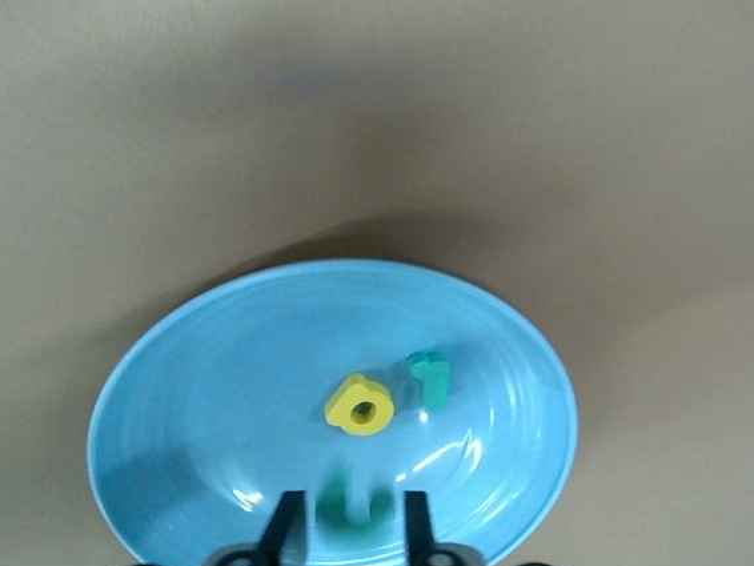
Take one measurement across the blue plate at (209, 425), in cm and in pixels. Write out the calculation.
Actual size ≈ 18.9 cm
Edge pixels: (88, 438), (574, 438)
Size in the image = 574 - 88 = 486 px
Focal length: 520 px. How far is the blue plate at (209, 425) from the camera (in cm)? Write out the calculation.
Depth = focal length × actual size / size in the image = 520 × 18.9 / 486 = 20.2 cm
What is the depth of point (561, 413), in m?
0.214
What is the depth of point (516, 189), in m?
0.188
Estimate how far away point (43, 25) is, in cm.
14.4
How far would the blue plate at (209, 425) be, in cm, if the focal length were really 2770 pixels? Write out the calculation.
Depth = focal length × actual size / size in the image = 2770 × 18.9 / 486 = 107.7 cm
